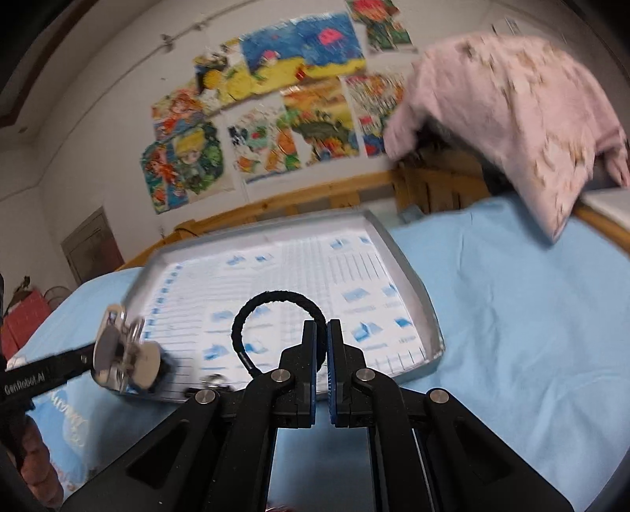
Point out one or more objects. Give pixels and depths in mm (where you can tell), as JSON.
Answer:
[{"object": "tray", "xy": [410, 276], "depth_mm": 222}, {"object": "black hair tie", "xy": [276, 295]}, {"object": "clip", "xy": [118, 347], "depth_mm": 126}]

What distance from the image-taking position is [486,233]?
24.1 cm

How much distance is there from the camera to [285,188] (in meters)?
1.011

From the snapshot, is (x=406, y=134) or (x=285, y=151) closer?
(x=406, y=134)

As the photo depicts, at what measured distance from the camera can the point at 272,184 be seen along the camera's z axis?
3.295ft

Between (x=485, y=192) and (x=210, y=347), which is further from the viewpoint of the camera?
(x=485, y=192)

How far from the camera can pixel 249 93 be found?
32.40 inches

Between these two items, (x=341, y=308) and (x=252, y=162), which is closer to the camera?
(x=341, y=308)

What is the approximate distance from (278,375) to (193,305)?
24.2 cm

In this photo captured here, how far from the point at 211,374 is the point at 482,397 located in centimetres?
22.1

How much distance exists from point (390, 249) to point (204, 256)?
0.275m

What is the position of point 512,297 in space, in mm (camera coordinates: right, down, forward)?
(172, 27, 160)

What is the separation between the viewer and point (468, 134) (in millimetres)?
302

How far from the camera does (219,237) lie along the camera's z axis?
350mm

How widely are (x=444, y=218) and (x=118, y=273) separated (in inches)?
23.74

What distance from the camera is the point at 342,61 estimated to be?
74.3 centimetres

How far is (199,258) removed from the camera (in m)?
0.352

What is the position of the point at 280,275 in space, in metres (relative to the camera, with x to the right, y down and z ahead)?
(-0.044, 0.012, 0.291)
